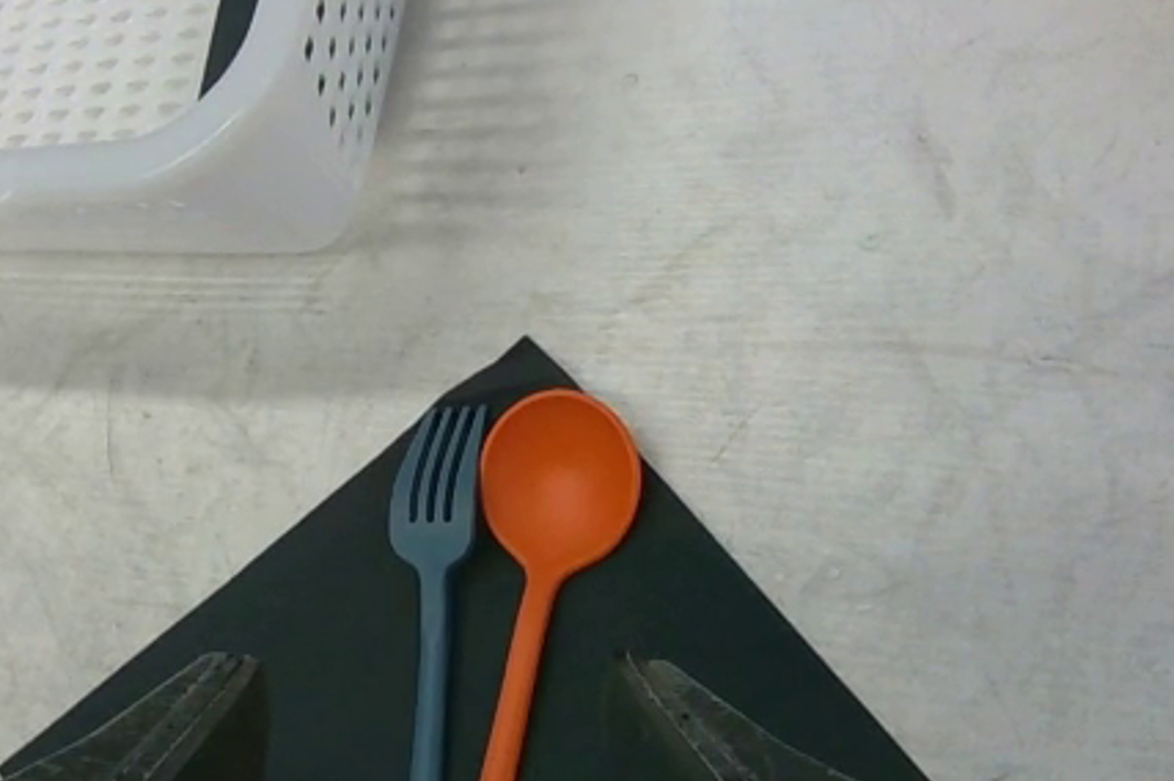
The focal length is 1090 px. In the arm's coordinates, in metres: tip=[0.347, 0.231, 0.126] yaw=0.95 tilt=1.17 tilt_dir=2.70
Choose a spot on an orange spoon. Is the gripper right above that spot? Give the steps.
Orange spoon: at (559, 457)
Spot straight below the gripper: (616, 737)
Gap right in the image ≈ -0.009 m
Gap up in the image ≈ 0.067 m
Image right, in the arm's axes = (cos(yaw), sin(yaw)) = (cos(0.95), sin(0.95)) = (0.582, 0.813)
Image up, in the arm's axes = (-sin(yaw), cos(yaw)) = (-0.813, 0.582)
Move = gap right × image right + gap up × image up = -0.009 × (0.582, 0.813) + 0.067 × (-0.813, 0.582) = (-0.060, 0.032) m
New position = tip + move = (0.347, 0.231) + (-0.060, 0.032) = (0.287, 0.263) m
Distance to move = √((-0.060)² + 0.032²) = 0.068 m
Lined up (within 0.02 m)? 0.068 ≥ 0.02, so no
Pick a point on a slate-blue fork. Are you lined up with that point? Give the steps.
Slate-blue fork: at (435, 479)
Spot straight below the gripper: (616, 737)
Gap right in the image ≈ -0.042 m
Gap up in the image ≈ 0.065 m
Image right, in the arm's axes = (cos(yaw), sin(yaw)) = (cos(0.95), sin(0.95)) = (0.582, 0.813)
Image up, in the arm's axes = (-sin(yaw), cos(yaw)) = (-0.813, 0.582)
Move = gap right × image right + gap up × image up = -0.042 × (0.582, 0.813) + 0.065 × (-0.813, 0.582) = (-0.077, 0.004) m
New position = tip + move = (0.347, 0.231) + (-0.077, 0.004) = (0.270, 0.235) m
Distance to move = √((-0.077)² + 0.004²) = 0.077 m
Lined up (within 0.02 m)? 0.077 ≥ 0.02, so no
